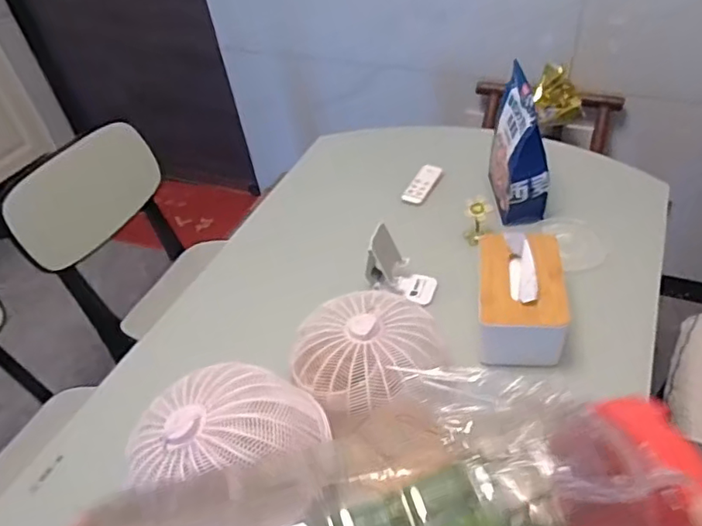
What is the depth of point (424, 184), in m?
1.181
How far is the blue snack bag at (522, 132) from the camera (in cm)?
106.5
